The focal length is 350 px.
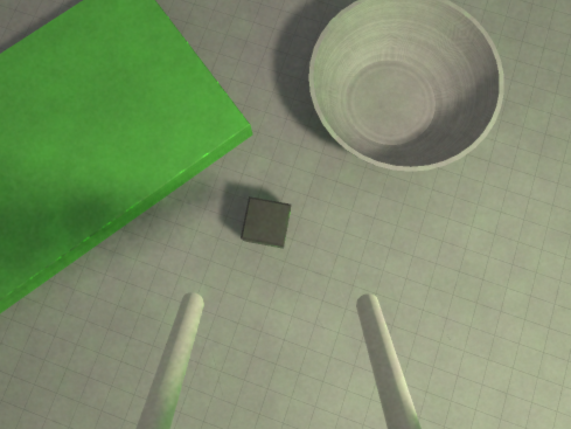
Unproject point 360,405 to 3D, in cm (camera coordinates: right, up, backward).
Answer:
(5.2, -13.1, -24.0)

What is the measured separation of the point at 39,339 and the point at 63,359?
0.076ft

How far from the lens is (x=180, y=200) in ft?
0.857

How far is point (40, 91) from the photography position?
0.824ft

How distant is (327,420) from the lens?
239 mm

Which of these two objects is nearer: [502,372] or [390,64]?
[502,372]

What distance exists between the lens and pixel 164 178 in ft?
0.792

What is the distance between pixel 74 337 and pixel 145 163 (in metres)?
0.135

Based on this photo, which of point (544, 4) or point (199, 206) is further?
point (544, 4)

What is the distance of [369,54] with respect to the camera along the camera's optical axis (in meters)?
0.268

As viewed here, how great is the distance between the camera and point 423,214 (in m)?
0.259

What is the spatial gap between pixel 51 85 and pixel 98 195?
0.091m

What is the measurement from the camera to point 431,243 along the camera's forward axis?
256 millimetres

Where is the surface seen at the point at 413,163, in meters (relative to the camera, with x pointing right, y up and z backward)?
(0.088, 0.035, -0.238)

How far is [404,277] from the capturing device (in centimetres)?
25.2

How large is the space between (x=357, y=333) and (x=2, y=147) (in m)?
0.285
